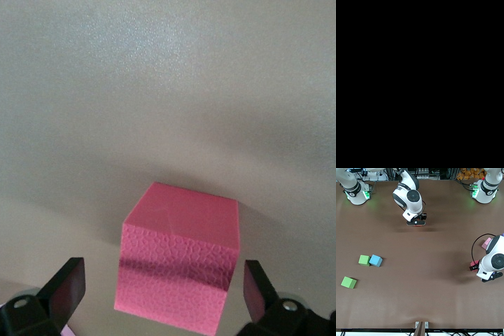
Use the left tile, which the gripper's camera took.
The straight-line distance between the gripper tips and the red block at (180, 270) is one inch.
